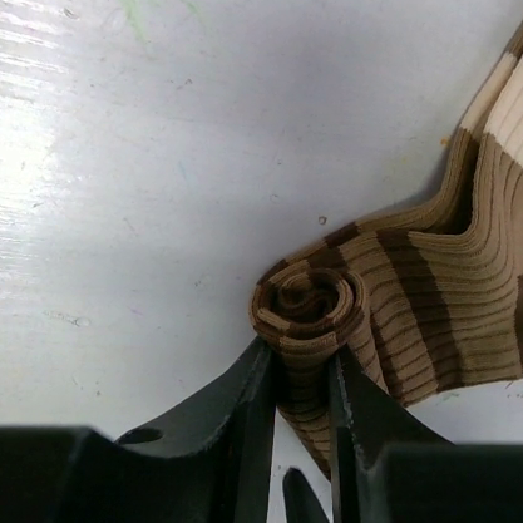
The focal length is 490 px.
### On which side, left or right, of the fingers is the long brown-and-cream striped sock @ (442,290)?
right

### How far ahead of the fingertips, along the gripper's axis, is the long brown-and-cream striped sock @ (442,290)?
0.02 m

